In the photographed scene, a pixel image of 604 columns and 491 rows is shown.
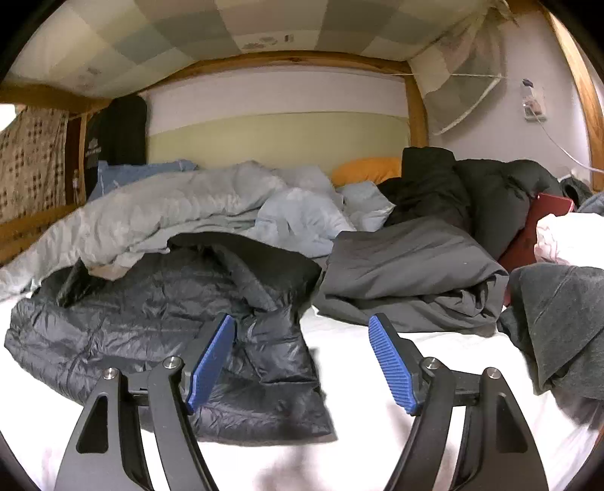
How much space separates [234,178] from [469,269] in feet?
2.693

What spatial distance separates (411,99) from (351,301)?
1.229m

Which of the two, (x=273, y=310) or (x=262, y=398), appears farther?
(x=273, y=310)

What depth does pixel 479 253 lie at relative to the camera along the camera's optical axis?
0.230 m

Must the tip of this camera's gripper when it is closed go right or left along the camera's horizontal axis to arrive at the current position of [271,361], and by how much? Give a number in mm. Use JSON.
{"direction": "left", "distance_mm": 27}

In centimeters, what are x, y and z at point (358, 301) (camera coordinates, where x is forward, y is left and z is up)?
(30.1, -7.6, -6.3)

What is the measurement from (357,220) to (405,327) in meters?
0.417

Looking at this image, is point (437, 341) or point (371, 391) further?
point (437, 341)

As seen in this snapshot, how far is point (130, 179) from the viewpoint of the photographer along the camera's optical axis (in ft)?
2.884

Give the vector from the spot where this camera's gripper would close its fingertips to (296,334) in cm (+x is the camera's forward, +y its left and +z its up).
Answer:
(7.0, 0.5, -3.5)

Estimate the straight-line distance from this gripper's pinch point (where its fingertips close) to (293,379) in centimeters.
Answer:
8.2

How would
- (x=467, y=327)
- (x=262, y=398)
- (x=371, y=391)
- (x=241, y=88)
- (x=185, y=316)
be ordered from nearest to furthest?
(x=262, y=398)
(x=371, y=391)
(x=467, y=327)
(x=185, y=316)
(x=241, y=88)

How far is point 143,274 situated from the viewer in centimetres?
37.4

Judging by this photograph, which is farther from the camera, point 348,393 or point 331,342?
point 331,342

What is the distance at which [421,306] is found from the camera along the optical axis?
0.259m

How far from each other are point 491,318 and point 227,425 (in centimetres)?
30.3

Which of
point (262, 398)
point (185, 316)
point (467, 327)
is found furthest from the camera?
point (185, 316)

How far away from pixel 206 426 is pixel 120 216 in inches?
30.49

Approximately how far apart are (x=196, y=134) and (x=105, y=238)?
26.83 inches

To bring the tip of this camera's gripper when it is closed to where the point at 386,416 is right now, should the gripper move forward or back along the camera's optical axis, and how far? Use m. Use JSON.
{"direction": "forward", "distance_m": 0.025}

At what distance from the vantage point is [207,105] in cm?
91.7

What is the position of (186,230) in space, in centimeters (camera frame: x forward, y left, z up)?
(65.6, 35.7, 7.5)

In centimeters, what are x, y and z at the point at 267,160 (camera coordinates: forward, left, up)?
(103.2, 16.4, 44.7)

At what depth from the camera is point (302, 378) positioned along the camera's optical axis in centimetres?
17.4

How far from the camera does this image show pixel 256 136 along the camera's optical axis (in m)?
0.995

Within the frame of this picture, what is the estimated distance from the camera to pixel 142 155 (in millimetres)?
935

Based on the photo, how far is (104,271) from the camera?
0.525 metres
